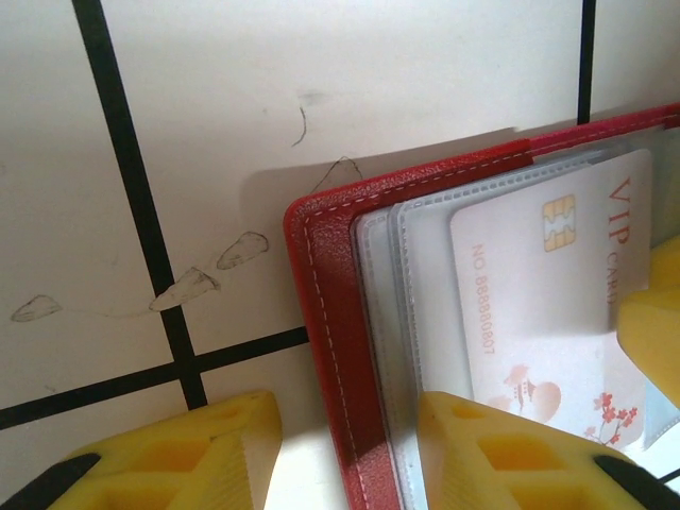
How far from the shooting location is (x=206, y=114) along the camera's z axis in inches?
2.84

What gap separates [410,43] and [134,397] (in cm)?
8.7

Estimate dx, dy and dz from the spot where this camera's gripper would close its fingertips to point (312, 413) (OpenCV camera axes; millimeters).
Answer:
(-7, 1, 2)

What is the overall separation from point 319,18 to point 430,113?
28 mm

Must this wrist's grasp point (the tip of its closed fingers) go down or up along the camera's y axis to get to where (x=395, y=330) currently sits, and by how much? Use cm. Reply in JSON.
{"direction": "up", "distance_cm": 1.9}

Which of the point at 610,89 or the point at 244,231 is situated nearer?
the point at 244,231

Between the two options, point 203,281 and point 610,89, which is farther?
point 610,89

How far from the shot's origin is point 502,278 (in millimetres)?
91

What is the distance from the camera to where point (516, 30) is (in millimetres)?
88

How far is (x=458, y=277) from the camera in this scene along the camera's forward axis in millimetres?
88

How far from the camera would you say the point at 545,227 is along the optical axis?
0.300 ft

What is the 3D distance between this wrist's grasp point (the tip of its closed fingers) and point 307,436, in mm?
11

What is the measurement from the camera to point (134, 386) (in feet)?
0.26

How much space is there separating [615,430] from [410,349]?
0.252 feet

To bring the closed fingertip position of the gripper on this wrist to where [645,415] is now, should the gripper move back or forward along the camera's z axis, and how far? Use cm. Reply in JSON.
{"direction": "forward", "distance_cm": 3.0}

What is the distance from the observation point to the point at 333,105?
79 millimetres

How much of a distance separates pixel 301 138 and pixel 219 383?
2.03 inches

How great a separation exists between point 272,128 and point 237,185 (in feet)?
0.04

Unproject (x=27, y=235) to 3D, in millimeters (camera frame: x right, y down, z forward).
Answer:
(-51, -4, 68)

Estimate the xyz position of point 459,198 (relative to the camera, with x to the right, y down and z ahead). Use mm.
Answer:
(24, -12, 84)

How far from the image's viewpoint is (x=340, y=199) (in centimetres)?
7.8

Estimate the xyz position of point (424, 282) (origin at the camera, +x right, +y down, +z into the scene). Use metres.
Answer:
(0.018, 0.005, 0.086)

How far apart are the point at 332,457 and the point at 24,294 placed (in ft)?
0.24

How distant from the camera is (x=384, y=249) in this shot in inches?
3.22
